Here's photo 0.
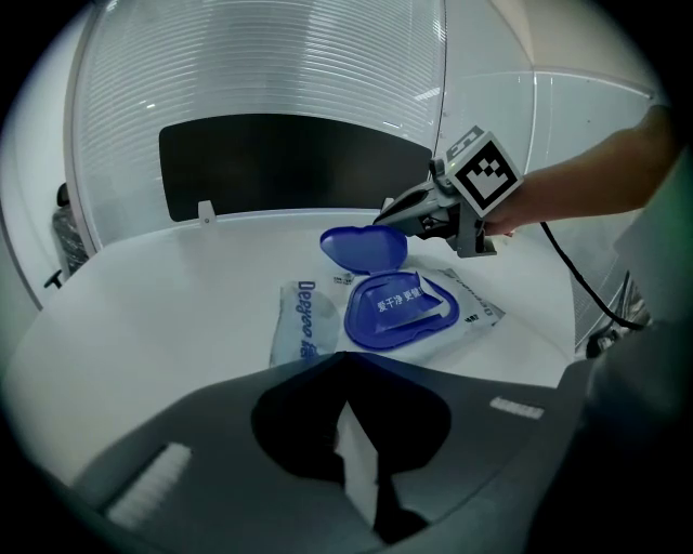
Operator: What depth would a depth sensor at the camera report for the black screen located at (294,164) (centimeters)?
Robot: approximately 33.5 centimeters
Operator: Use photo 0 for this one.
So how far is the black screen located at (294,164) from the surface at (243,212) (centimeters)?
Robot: approximately 16.9 centimeters
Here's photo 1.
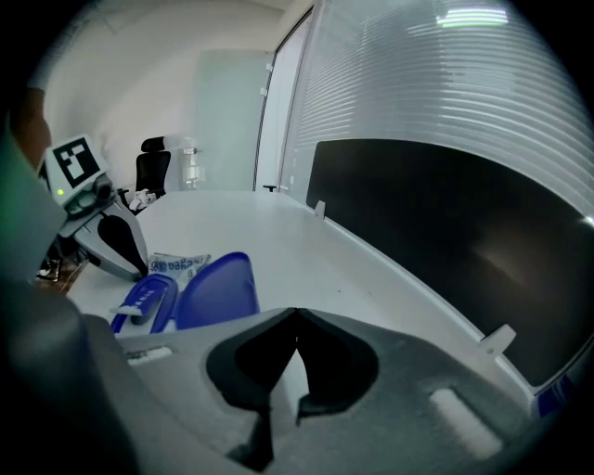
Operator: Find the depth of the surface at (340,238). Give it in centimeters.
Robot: approximately 33.4 centimeters
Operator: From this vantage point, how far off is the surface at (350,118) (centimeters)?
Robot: approximately 33.1 centimeters
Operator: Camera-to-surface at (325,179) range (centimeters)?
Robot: approximately 40.8 centimeters
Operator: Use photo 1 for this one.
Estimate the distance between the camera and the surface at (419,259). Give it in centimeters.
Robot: approximately 19.7 centimeters
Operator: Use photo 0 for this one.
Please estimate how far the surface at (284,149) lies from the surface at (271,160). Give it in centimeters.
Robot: approximately 3.7 centimeters
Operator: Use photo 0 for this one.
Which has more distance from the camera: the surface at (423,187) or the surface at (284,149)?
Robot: the surface at (284,149)
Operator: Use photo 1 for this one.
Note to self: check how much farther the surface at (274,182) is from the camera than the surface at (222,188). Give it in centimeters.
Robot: approximately 34.9 centimeters
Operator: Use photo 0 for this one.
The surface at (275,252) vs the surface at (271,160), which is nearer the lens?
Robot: the surface at (275,252)
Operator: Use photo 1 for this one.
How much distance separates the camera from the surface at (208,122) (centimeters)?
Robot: approximately 105.6 centimeters
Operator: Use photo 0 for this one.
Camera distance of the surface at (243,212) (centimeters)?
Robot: approximately 34.9 centimeters
